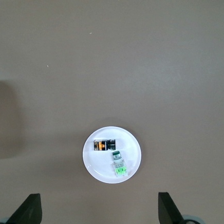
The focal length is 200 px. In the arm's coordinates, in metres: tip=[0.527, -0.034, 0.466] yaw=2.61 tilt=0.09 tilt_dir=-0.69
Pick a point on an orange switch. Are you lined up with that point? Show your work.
Orange switch: pixel (105, 145)
Spot straight below the gripper: (120, 127)
Gap right in the picture ≈ -0.045 m
Gap up in the picture ≈ -0.051 m
Picture right, in the arm's axes = (cos(yaw), sin(yaw)) = (cos(2.61), sin(2.61)) = (-0.862, 0.507)
Picture up, in the arm's axes = (-sin(yaw), cos(yaw)) = (-0.507, -0.862)
Move = gap right * picture right + gap up * picture up = -0.045 * (-0.862, 0.507) + (-0.051) * (-0.507, -0.862) = (0.065, 0.021) m
Target = tip + move = (0.527, -0.034) + (0.065, 0.021) = (0.592, -0.013) m
Distance to move = sqrt(0.065^2 + 0.021^2) = 0.068 m
Lined up (within 0.02 m)? 0.068 >= 0.02, so no
